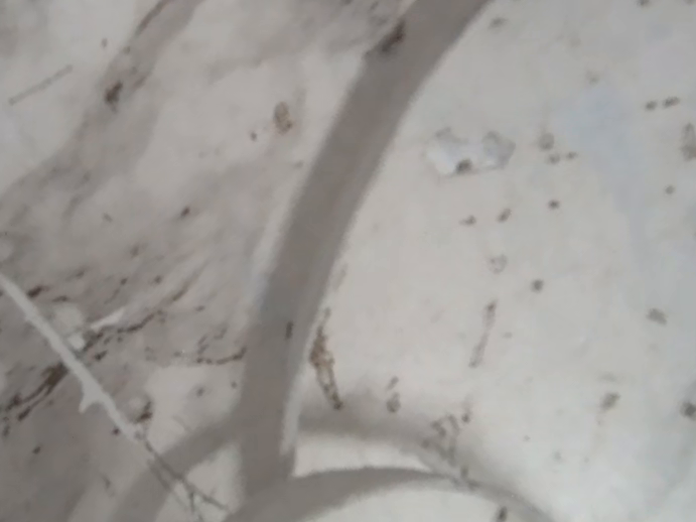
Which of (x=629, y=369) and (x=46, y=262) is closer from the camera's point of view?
(x=46, y=262)

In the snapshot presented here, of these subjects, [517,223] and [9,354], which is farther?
[517,223]

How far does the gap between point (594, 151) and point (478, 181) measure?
17mm

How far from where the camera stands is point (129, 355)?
93mm

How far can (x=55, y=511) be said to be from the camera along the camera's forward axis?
8.9 centimetres

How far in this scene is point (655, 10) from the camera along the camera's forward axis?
0.376 ft

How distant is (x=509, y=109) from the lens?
10.9 cm

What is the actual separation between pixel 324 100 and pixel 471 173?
2.4cm

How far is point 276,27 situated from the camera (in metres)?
0.099

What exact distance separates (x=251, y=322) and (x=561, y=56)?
5.7 centimetres

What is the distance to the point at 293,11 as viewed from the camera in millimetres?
100

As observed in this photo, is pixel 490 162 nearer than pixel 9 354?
No

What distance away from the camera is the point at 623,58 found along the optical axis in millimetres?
113

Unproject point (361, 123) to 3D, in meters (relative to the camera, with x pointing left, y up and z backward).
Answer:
(-0.001, 0.018, -0.103)

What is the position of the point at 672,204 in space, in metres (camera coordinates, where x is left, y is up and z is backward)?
(-0.045, 0.007, -0.116)

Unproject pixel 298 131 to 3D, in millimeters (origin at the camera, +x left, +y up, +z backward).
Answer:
(8, 17, -100)

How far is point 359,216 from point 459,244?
1.5 cm

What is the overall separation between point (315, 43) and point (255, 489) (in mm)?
61

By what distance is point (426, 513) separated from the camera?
10.5 cm

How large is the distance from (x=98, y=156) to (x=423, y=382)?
5.6 centimetres

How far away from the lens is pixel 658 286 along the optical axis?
0.377 feet
